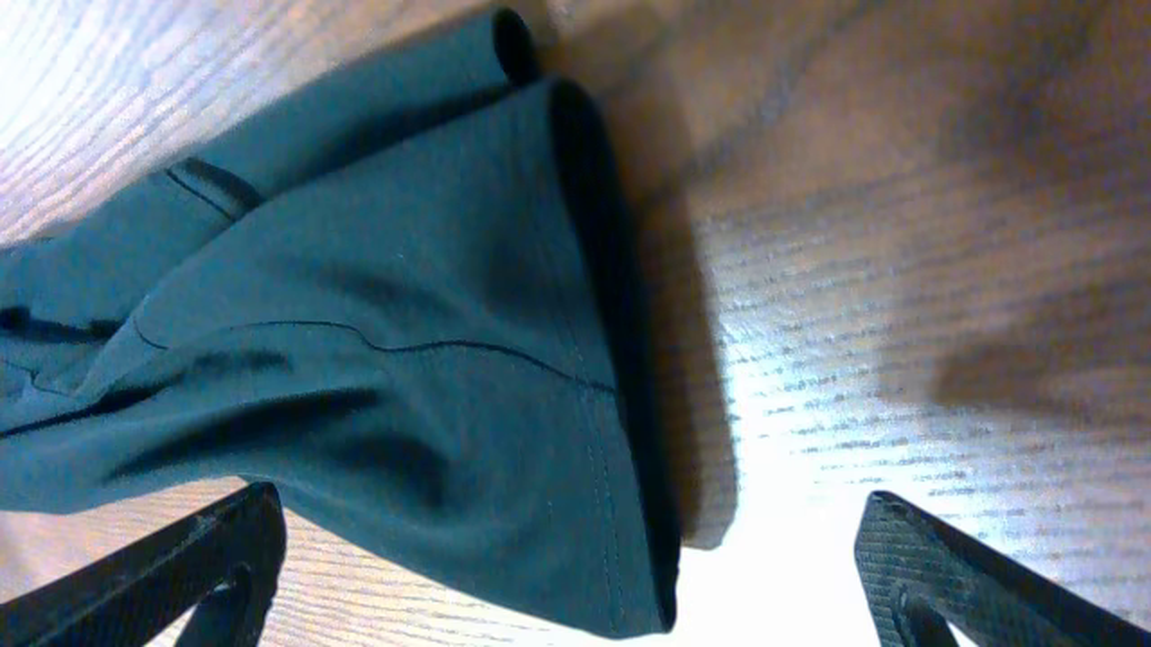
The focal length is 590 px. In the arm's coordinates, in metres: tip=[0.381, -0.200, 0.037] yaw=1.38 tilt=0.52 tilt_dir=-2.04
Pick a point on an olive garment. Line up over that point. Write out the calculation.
Olive garment: at (330, 320)
Where the gripper would land: (642, 450)
Gap right in the image: about -0.098 m
Gap up in the image: about 0.012 m
Image right, in the arm's axes = (cos(yaw), sin(yaw)) = (cos(1.38), sin(1.38)) = (0.190, 0.982)
Image up, in the arm's axes = (-sin(yaw), cos(yaw)) = (-0.982, 0.190)
Move = gap right * image right + gap up * image up = -0.098 * (0.190, 0.982) + 0.012 * (-0.982, 0.190) = (-0.030, -0.094) m
Goal = tip + move = (0.381, -0.200) + (-0.030, -0.094) = (0.351, -0.294) m
Distance to move = sqrt((-0.030)^2 + (-0.094)^2) = 0.099 m
Lined up before the move (within 0.02 m)? 0.099 >= 0.02, so no
